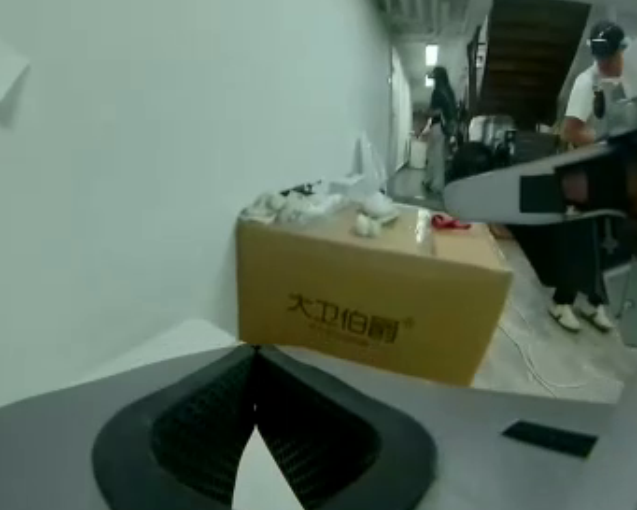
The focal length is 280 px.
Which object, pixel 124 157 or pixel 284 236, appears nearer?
pixel 124 157

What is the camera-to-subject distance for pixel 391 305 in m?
0.790

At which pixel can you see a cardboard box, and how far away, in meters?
[372,283], 0.793 meters

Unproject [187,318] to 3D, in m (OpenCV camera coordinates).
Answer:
(-0.377, 0.199, 0.780)

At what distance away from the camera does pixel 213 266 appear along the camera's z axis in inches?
33.34

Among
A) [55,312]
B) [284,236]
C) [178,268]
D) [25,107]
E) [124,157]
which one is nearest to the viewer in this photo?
[25,107]

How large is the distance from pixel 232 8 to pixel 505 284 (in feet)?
3.547

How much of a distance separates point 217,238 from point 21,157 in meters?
0.587

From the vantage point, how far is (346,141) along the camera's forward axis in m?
1.905

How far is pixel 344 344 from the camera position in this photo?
2.918ft

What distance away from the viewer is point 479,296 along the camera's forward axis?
2.291 ft

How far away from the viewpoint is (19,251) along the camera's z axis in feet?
1.037

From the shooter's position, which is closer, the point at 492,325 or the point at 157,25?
the point at 157,25

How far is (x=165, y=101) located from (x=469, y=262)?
837mm

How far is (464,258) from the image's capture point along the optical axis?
2.367ft

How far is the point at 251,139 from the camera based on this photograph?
887 millimetres

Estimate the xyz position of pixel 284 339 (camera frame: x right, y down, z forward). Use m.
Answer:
(-0.110, 0.294, 0.981)

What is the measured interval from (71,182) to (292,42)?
41.99 inches
